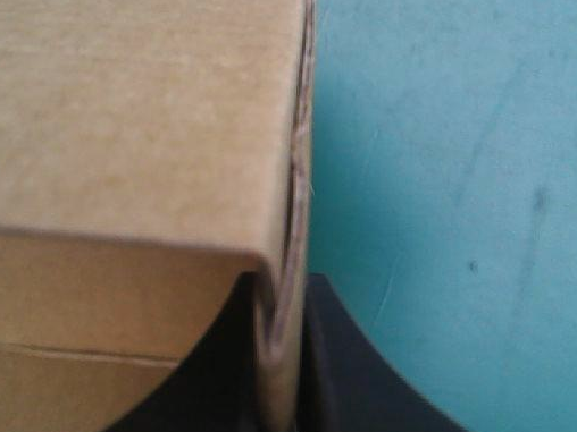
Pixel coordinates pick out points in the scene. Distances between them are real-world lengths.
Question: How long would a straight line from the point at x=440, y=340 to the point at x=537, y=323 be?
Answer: 39 mm

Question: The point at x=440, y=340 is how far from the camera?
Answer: 239 mm

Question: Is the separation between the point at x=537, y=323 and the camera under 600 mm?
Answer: yes

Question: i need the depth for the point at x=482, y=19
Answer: 219 mm

